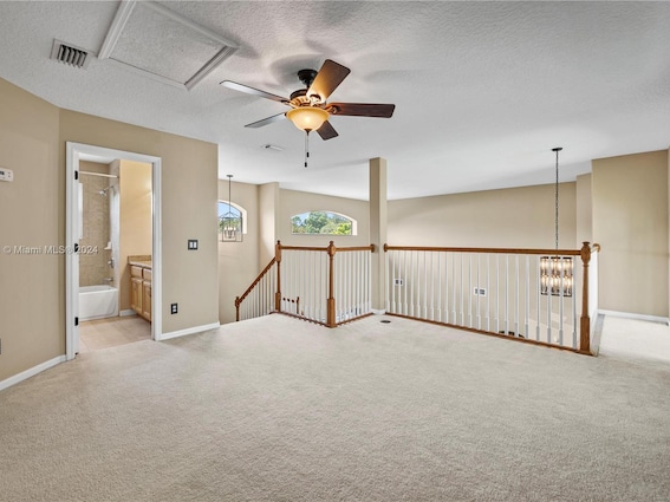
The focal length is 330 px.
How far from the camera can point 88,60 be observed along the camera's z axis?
2.33 meters

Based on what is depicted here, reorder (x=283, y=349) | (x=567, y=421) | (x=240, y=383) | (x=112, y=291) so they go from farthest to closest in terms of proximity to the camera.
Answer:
(x=112, y=291) → (x=283, y=349) → (x=240, y=383) → (x=567, y=421)

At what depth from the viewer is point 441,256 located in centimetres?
912

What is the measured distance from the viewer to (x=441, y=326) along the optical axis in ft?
14.6

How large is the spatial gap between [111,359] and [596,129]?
19.0 feet

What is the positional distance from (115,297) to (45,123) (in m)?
3.15

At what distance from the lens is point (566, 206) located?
7.24m

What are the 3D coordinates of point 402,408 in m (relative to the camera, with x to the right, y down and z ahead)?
(0.46, 1.07, 2.30)

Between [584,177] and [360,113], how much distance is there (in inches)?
241

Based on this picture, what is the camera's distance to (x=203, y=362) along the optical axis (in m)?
3.16

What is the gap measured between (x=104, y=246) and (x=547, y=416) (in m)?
6.69

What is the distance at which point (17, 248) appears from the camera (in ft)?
8.95

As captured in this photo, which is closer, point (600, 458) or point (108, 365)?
point (600, 458)

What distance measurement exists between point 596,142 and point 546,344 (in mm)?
2745

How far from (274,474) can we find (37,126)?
346 cm

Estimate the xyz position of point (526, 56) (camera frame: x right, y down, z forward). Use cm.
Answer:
(133, -135, 236)

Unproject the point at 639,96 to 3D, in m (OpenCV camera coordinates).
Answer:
(2.68, -1.36, 3.03)

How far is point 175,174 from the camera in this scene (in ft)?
13.1

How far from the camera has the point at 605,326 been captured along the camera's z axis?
4.59 meters

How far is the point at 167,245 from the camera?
12.9ft

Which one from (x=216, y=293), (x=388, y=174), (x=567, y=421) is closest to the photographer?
(x=567, y=421)

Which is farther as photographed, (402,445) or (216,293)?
(216,293)

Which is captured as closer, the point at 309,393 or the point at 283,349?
the point at 309,393
